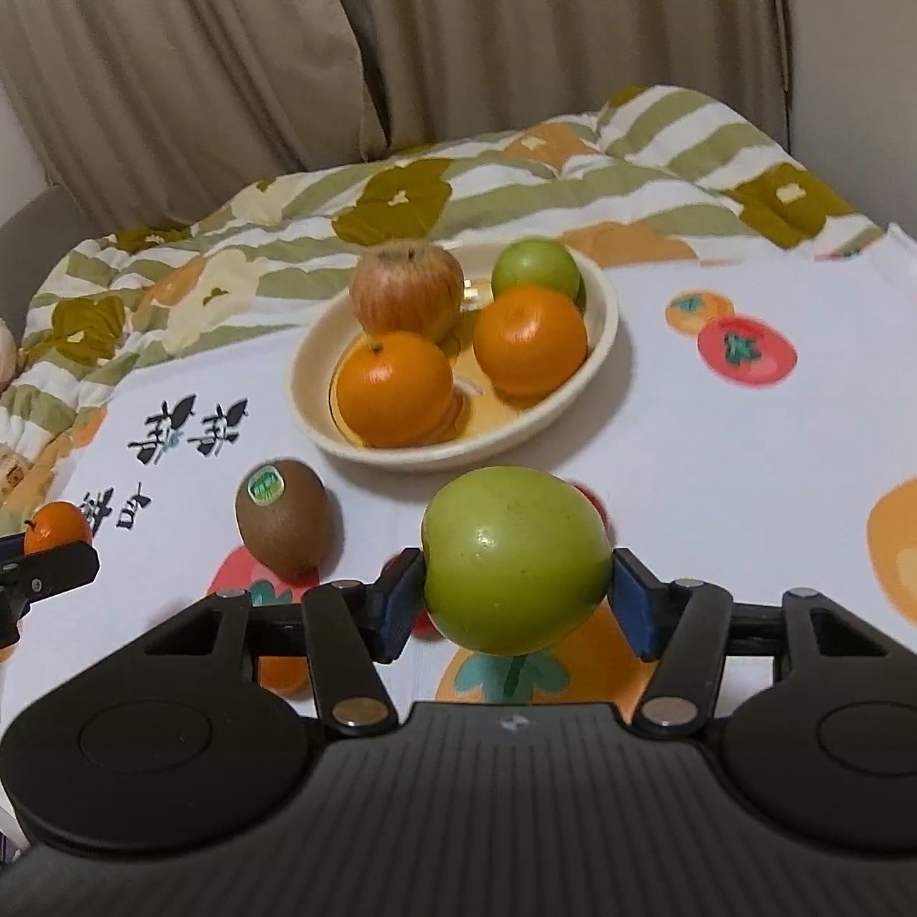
Q1. the green apple seen at 516,558 broader than 1.4 inches
A1. Yes.

Q2. Estimate depth: the bowl seen at 597,339. I need it in inches. Roughly is fine. Digits only.
A2. 11

Q3. Along the viewing direction, how far away is the small green fruit seen at 535,269? I need it in inches. Roughly is fine. Digits only.
A3. 12

Q4. I need to know which of the green apple seen at 516,558 and the red apple seen at 408,294 is farther from the camera.
A4. red apple

